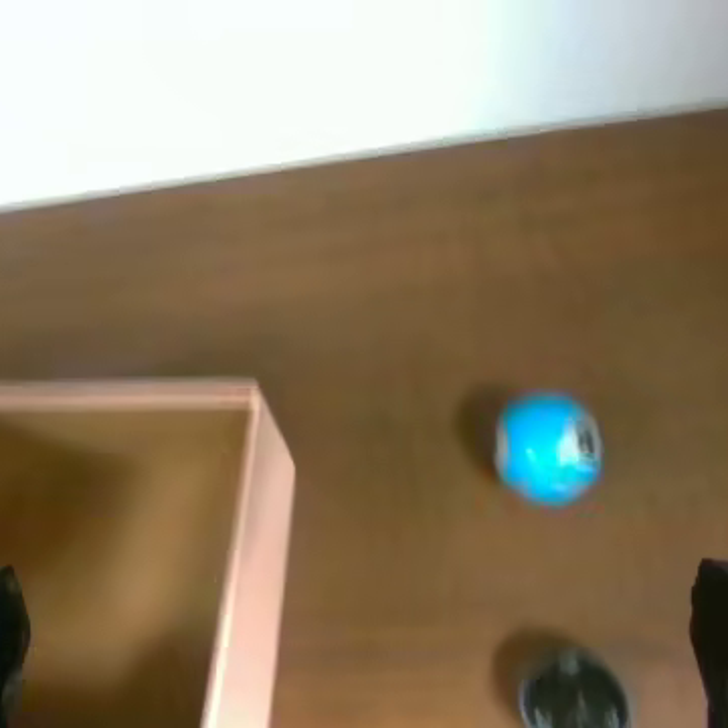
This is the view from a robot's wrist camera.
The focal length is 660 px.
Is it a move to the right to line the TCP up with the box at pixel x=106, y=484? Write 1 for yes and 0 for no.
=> 0
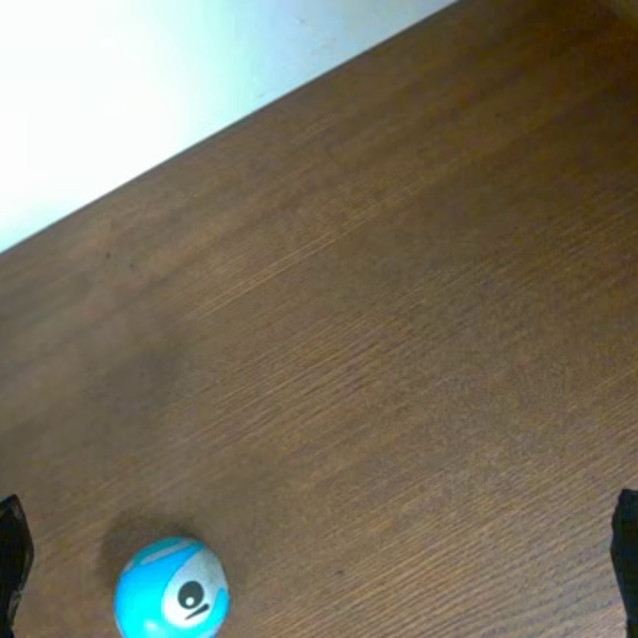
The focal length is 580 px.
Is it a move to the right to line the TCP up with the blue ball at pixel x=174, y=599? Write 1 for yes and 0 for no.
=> 0
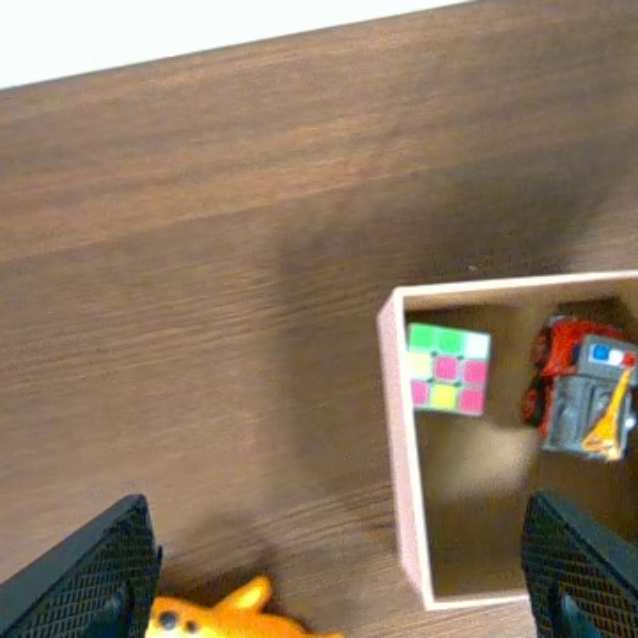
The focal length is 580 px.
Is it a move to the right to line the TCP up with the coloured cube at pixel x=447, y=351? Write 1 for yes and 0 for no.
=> 1
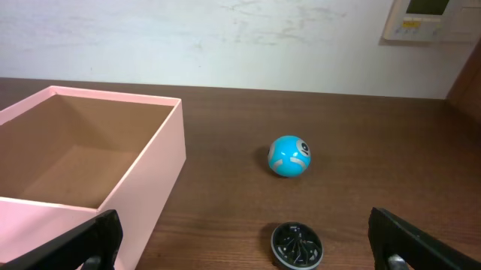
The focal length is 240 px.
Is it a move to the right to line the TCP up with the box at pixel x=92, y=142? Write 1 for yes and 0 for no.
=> 0
